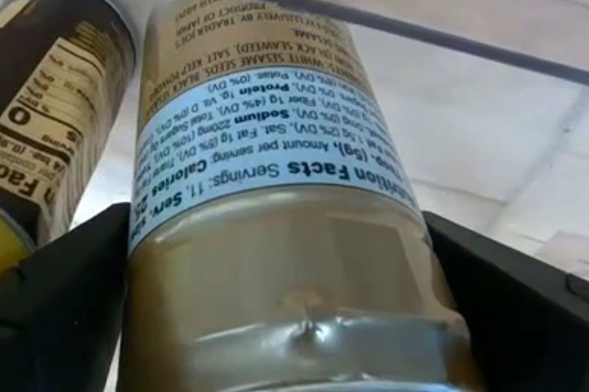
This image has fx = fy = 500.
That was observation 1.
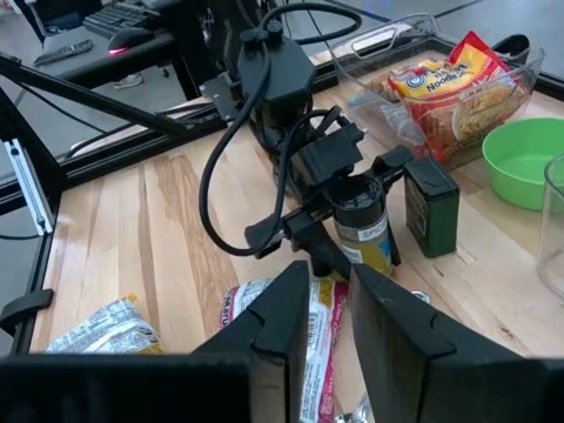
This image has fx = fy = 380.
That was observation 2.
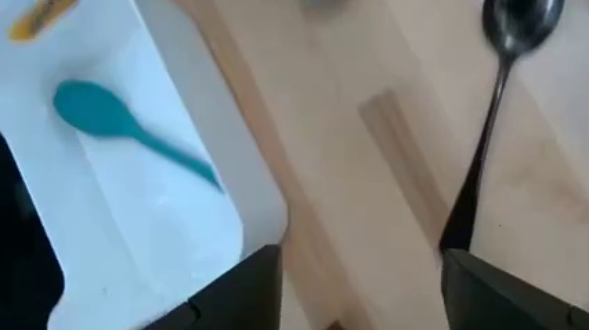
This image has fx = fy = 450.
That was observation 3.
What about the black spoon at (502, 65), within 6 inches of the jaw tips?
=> No.
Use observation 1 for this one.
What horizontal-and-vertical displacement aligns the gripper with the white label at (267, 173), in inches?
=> left 0.2, then up 0.9
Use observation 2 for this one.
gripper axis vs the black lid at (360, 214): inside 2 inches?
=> No.
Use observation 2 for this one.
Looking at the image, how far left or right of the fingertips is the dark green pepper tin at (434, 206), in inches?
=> right 4.3
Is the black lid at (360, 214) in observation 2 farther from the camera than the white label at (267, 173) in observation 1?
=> Yes.
